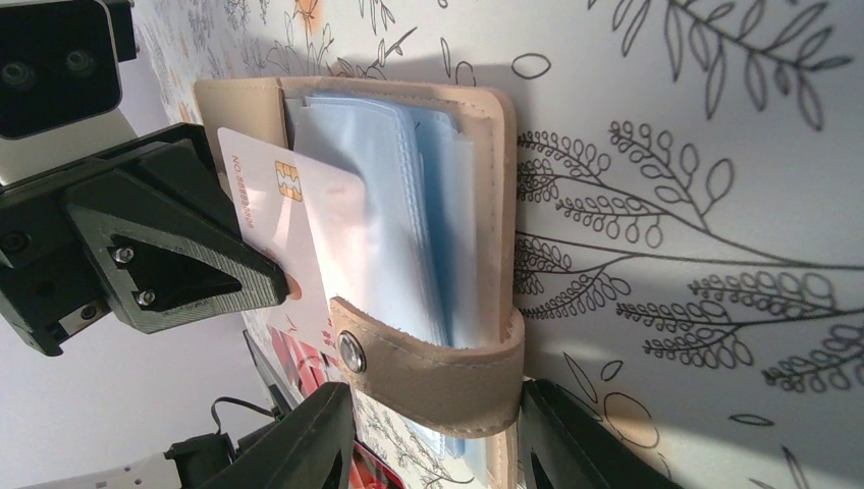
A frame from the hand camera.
In this image, would the card holder at pixel [451, 387] be right or left of the pale VIP card at pixel [259, 162]?
right
With the pale VIP card at pixel [259, 162] as the fixed target, is the card holder at pixel [451, 387] moved down or up in the image?
up
Relative to the card holder at pixel [451, 387], is the pale VIP card at pixel [259, 162] closer to or farther from the camera?
farther
